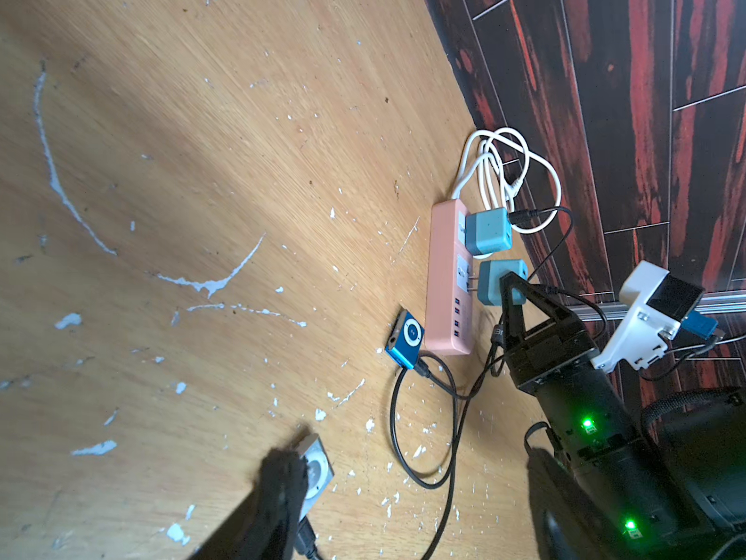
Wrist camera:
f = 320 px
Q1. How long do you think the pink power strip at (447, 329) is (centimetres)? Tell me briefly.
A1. 15.4 centimetres, roughly.

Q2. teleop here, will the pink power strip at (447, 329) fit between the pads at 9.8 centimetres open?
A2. Yep.

